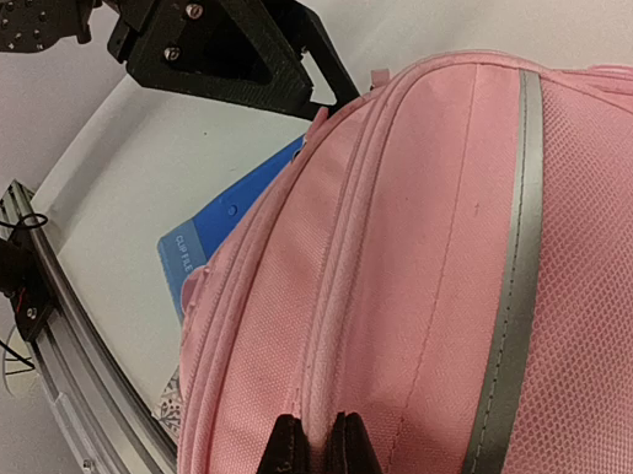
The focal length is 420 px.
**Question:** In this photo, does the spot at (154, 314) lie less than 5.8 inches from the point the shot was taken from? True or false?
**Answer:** false

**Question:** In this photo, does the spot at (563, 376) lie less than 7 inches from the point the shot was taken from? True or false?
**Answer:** true

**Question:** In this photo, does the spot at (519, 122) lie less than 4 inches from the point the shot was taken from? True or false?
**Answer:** false

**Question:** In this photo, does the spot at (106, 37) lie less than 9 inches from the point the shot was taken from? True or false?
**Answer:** false

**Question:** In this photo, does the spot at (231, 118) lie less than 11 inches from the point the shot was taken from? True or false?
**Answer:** false

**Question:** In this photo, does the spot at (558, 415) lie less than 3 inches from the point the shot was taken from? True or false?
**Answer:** false

